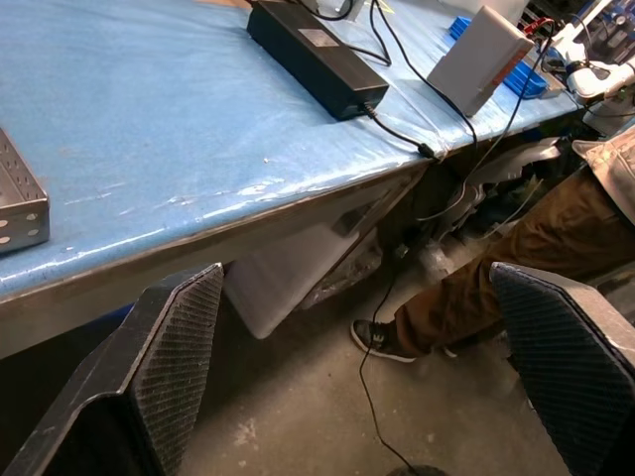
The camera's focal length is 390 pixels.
Camera distance of pixel (x=15, y=97)? Answer in mm. Return JSON. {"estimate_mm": 300}
Distance between pixel (x=28, y=75) and pixel (x=78, y=252) please
Answer in mm. Return JSON. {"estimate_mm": 185}
Estimate the real-world distance between pixel (x=387, y=353) and pixel (x=289, y=181). Answer in mm. Return JSON. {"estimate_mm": 915}
Work out how far pixel (x=28, y=75) is from the camera's viewpoint. Answer in mm. Return JSON. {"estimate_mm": 320}
depth from camera for pixel (x=78, y=252)
Answer in mm. Return JSON. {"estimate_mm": 243}
How long would a straight line from pixel (x=624, y=397) to pixel (x=15, y=97) be? Answer in mm. Return JSON. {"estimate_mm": 391}
Depth to pixel (x=289, y=181), please. Answer in mm. Return JSON. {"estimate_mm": 382}
Is pixel (x=564, y=370) in excess of 120 mm from the lens? Return JSON. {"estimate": false}
